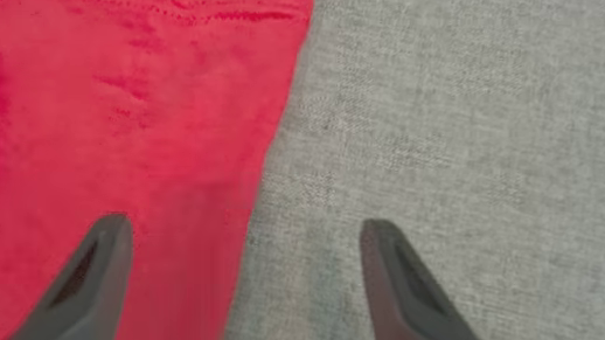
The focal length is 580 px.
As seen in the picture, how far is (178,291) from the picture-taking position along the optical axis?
0.153 metres

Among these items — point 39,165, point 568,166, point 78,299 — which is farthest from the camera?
point 568,166

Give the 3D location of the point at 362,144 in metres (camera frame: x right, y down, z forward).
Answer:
(0.017, -0.007, 0.171)

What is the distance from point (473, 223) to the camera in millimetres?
171

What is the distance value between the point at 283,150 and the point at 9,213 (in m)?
0.079

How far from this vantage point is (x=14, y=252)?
14.6cm

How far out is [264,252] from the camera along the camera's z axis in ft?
0.529

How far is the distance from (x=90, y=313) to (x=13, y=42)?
11.4 centimetres

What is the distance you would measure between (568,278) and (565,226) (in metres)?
0.015

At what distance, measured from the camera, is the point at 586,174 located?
17.9cm

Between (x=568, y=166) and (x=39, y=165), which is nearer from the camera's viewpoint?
(x=39, y=165)

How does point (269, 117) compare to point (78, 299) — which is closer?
point (78, 299)

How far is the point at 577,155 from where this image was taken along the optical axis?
0.591 ft

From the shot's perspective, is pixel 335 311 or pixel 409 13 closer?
pixel 335 311

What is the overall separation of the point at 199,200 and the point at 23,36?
72 mm

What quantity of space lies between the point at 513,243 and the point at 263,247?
0.071 meters

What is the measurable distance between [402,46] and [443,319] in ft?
0.370

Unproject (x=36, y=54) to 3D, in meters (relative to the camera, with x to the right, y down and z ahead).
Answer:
(-0.078, -0.034, 0.159)

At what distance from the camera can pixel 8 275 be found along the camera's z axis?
14.5cm

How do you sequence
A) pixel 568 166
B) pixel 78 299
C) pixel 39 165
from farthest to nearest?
pixel 568 166
pixel 39 165
pixel 78 299

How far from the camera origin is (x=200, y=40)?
0.547 feet

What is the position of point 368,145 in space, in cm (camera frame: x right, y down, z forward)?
(1.9, -0.7, 17.2)

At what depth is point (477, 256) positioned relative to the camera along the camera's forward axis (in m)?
0.169
